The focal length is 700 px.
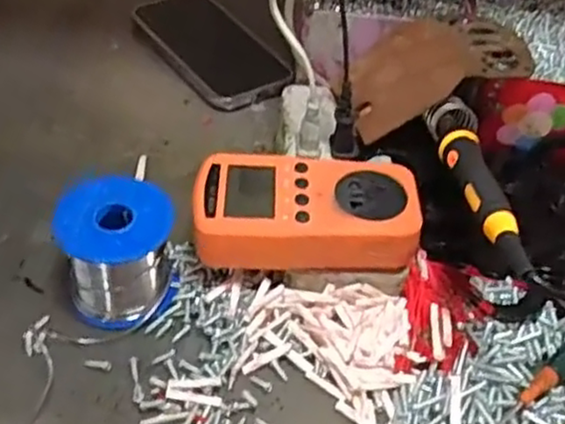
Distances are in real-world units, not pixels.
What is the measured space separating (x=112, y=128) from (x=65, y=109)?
4.1 centimetres

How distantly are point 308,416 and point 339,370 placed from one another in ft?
0.098

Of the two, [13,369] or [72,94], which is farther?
[72,94]

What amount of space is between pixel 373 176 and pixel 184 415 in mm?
172

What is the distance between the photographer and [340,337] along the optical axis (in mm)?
391

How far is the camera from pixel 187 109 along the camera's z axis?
553 millimetres

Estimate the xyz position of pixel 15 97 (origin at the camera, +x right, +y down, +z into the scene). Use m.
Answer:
(-0.201, -0.086, 0.531)

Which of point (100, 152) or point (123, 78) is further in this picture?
point (123, 78)

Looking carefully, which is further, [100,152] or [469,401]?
[100,152]

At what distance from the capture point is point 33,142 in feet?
1.628

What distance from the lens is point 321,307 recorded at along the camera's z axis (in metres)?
0.405

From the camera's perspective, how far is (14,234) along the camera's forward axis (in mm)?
443

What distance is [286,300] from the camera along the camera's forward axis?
1.334ft

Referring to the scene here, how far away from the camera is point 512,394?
38.1 centimetres

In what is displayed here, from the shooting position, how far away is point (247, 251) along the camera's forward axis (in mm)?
381

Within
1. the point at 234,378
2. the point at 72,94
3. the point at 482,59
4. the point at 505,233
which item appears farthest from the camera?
the point at 72,94

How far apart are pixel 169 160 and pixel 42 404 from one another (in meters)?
0.204

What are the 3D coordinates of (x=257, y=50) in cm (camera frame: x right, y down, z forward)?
(-2.2, -14.7, 63.6)

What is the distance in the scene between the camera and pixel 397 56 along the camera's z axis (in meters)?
0.482

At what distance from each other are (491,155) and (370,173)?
0.126 m

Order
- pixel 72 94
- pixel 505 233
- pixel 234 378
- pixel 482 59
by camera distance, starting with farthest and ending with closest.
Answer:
pixel 72 94
pixel 482 59
pixel 234 378
pixel 505 233

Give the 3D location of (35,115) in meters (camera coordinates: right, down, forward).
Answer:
(-0.181, -0.071, 0.518)

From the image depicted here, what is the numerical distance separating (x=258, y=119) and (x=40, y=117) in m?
0.163
